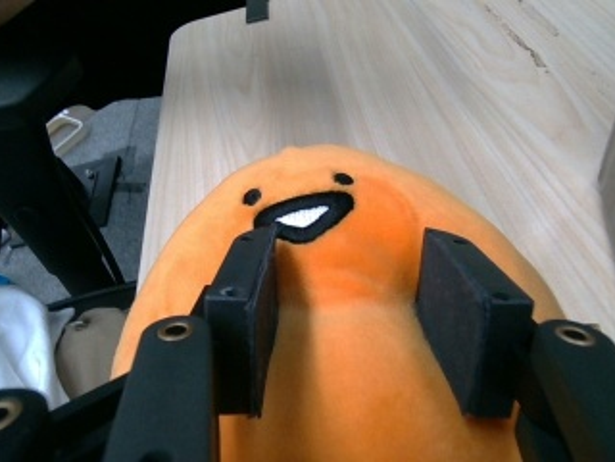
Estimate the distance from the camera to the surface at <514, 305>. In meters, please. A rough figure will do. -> 0.07 metres or so.
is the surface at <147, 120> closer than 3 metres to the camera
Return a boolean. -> true
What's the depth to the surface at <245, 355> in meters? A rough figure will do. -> Close to 0.07 metres.
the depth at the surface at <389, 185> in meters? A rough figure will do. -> I'd estimate 0.16 metres.
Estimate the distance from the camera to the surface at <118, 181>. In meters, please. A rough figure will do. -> I'd estimate 1.35 metres.
